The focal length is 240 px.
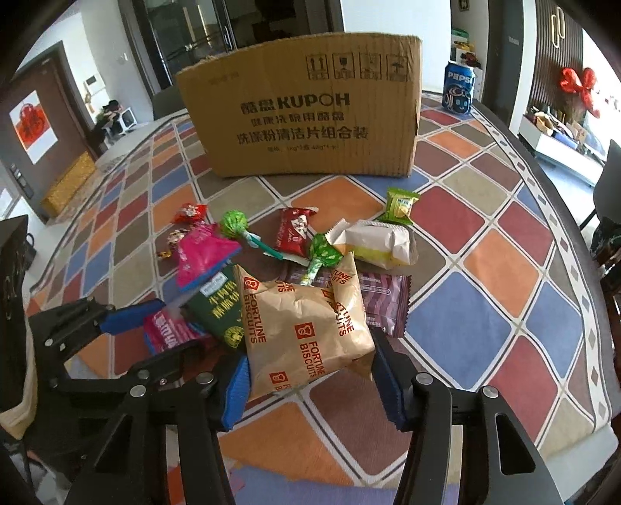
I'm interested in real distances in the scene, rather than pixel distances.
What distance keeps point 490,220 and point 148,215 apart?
0.41 meters

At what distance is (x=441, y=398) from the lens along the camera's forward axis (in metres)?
0.06

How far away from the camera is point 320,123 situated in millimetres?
192

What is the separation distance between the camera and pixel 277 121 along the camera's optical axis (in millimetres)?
195

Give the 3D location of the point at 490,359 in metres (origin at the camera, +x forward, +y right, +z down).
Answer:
(0.120, 0.118, 0.062)

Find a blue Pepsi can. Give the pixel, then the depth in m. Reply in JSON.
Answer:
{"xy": [459, 91], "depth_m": 0.293}

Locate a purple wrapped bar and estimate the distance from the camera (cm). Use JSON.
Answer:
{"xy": [382, 303], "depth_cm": 15.2}

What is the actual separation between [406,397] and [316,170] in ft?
0.76

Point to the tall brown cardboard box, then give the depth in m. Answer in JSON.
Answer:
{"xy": [303, 116], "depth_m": 0.187}

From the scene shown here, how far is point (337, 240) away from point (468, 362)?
122 mm

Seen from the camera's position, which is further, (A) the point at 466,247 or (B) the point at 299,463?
(A) the point at 466,247

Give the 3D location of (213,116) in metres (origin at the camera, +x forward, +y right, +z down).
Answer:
(0.194, -0.103, -0.155)

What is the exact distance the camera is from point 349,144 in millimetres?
206

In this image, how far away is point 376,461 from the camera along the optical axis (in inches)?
3.83

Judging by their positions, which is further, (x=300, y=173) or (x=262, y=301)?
(x=300, y=173)

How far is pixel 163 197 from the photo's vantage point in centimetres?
28.7

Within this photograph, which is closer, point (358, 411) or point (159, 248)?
point (358, 411)

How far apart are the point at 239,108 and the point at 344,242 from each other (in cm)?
16.6

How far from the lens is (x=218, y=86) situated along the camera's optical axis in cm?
16.4

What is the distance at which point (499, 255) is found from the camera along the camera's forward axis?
6.50 inches
